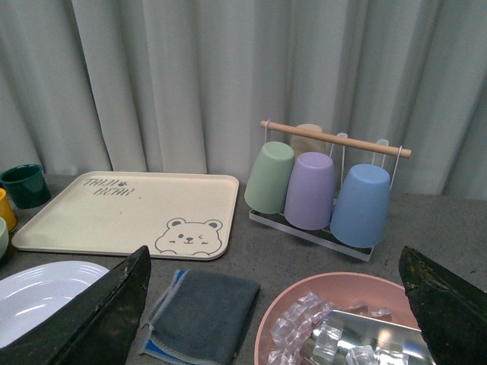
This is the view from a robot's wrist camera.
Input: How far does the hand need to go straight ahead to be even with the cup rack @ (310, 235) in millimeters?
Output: 339 mm or so.
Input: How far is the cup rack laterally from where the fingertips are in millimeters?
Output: Estimate: 106 mm right.
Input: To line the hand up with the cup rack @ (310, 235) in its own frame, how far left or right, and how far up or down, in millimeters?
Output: Move 106 mm right and 269 mm down.
